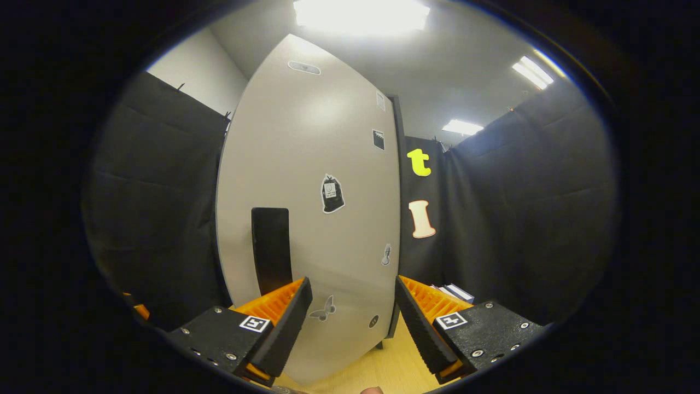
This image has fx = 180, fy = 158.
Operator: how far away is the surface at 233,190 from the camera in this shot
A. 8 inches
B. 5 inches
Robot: B. 5 inches
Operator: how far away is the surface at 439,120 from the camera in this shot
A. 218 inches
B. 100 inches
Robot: B. 100 inches
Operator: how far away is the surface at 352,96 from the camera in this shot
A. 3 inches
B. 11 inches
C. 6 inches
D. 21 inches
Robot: B. 11 inches
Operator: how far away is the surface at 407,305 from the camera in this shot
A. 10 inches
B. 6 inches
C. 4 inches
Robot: C. 4 inches
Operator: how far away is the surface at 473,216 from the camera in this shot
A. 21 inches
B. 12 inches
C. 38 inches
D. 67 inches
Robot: C. 38 inches
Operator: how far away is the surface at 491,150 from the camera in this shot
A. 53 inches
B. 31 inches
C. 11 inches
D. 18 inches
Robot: B. 31 inches
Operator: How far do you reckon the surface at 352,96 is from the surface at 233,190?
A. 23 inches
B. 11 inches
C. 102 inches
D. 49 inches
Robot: B. 11 inches
